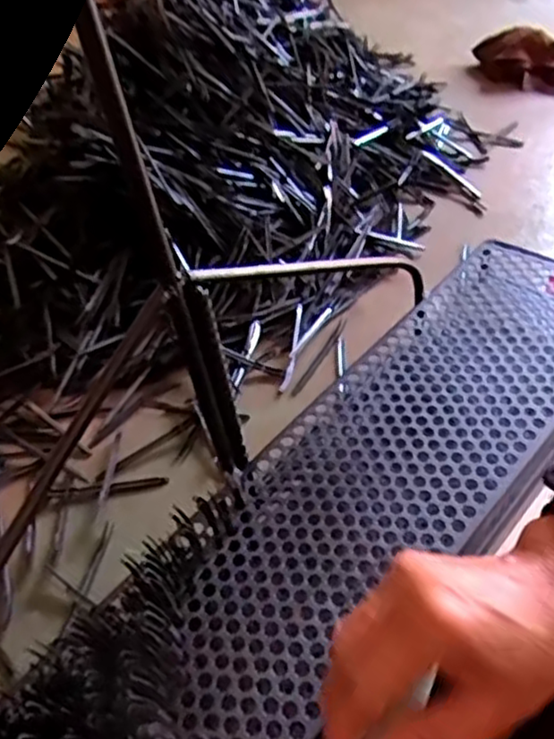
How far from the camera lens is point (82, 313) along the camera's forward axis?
2.172 feet

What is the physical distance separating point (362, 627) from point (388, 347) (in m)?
0.26

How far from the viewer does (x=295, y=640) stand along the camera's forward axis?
380 mm

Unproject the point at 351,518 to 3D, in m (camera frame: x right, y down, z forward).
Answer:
(0.045, 0.089, 0.425)

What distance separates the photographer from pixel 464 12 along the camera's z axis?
106.5 cm

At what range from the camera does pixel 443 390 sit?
19.05 inches

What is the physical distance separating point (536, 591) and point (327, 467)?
0.608 ft

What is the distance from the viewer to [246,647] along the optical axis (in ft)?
1.25

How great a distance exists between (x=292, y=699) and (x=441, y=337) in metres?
0.27

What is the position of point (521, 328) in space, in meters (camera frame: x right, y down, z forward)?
(0.178, -0.030, 0.505)

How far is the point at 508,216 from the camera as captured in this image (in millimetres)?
730

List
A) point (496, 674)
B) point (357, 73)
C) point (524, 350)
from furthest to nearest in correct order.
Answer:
point (357, 73) → point (524, 350) → point (496, 674)

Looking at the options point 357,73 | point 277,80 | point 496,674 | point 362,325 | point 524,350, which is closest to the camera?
point 496,674

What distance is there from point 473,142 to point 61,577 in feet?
2.11

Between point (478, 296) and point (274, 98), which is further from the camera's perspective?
point (274, 98)

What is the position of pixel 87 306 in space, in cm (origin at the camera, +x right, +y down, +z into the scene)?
(-17.5, -5.8, 66.2)

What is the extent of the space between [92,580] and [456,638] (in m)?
0.32

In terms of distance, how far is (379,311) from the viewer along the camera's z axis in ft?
2.18

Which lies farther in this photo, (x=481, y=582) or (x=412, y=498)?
(x=412, y=498)

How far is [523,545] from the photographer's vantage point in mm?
319

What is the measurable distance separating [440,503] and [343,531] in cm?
6.1

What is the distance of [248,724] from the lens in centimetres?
35.4

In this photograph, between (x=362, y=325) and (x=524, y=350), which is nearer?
(x=524, y=350)
